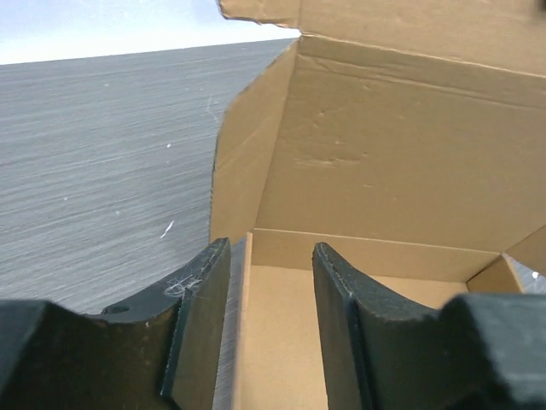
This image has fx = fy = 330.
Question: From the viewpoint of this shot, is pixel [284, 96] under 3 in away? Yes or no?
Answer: no

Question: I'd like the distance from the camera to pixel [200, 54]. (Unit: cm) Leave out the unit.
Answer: 55.2

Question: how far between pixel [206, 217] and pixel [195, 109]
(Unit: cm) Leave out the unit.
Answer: 18.3

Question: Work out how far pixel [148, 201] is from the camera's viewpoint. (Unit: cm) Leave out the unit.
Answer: 36.5

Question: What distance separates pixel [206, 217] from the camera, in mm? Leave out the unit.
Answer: 367

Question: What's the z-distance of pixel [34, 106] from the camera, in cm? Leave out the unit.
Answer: 41.5

